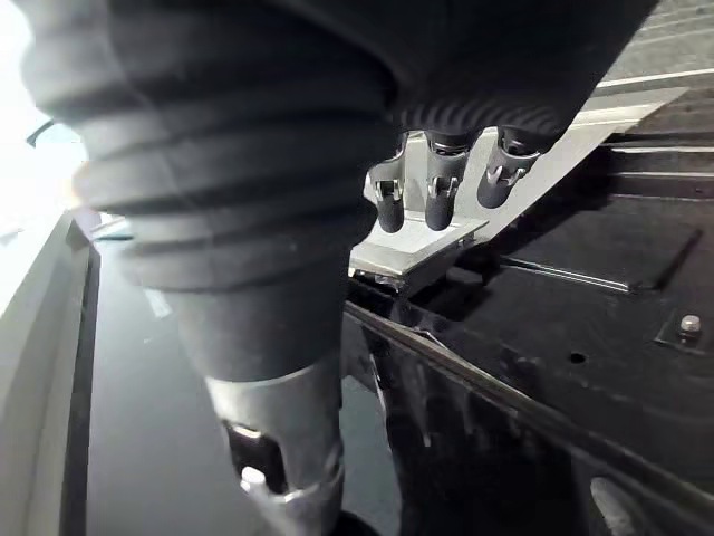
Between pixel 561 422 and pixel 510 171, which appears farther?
pixel 510 171

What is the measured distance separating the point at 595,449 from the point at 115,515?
16.1 centimetres

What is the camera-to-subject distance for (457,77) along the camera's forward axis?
6.3 centimetres

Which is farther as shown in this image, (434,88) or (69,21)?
(434,88)

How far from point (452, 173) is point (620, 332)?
94mm

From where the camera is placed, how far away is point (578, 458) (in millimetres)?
88

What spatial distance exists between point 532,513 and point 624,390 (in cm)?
4.3

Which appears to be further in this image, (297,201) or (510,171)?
(510,171)

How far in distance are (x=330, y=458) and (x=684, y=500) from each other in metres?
0.080

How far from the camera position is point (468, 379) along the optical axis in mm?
114

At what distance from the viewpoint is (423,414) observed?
12.9cm

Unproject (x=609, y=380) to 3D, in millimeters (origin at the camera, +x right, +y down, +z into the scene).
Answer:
(77, 29, 99)

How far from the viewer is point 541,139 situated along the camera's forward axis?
0.105 metres

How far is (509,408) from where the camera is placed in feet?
0.340

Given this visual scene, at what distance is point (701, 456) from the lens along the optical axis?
0.280 ft

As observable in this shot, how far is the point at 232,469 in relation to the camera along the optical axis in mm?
132

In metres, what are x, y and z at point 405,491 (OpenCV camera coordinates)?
(0.019, 0.071, 0.113)
